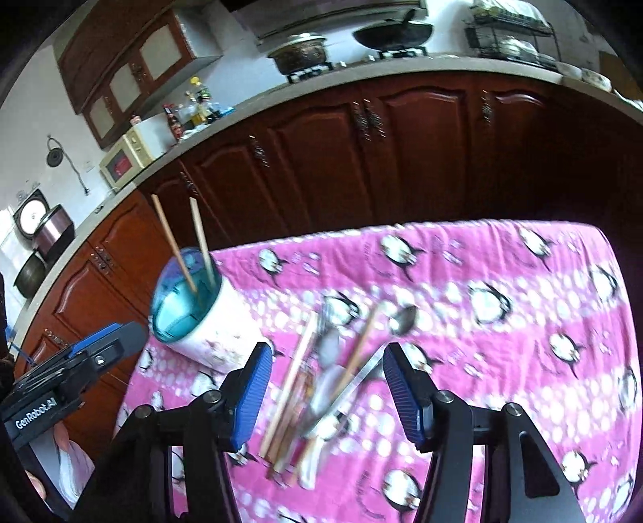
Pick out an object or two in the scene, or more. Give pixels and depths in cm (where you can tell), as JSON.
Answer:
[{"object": "spoon", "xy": [403, 319], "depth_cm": 28.5}, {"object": "rice cooker", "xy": [41, 225]}]

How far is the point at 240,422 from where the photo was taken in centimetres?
7.0

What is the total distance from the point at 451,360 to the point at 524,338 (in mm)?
97

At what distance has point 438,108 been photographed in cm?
59.6

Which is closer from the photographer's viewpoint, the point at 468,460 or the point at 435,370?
the point at 468,460

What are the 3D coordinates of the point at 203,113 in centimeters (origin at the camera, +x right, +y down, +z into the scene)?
(-61.2, -87.4, 91.9)

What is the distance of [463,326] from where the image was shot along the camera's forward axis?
25.3 cm

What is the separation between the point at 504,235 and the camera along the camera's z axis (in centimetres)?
25.1

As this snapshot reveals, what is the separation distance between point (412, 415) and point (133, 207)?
1461mm

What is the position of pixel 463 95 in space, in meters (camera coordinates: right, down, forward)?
(0.454, -0.620, 0.529)

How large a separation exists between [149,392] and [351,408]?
14.04 inches

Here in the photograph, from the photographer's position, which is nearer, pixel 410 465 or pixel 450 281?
pixel 410 465

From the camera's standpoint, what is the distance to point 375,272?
1.035 ft

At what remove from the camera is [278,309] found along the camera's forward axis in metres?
0.362

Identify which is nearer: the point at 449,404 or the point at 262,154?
the point at 449,404

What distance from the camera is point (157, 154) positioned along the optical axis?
3.542 ft

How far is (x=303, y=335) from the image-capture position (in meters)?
0.323

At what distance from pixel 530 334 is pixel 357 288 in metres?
0.232
